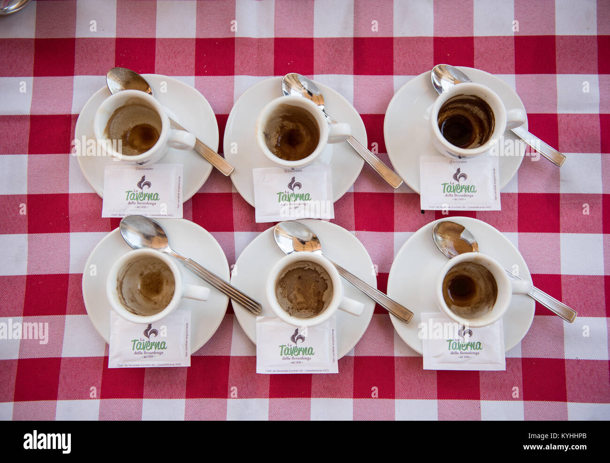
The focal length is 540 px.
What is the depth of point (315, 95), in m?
0.46
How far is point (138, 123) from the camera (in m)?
0.43
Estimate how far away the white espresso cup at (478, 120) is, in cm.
42.9
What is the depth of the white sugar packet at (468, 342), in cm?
44.1
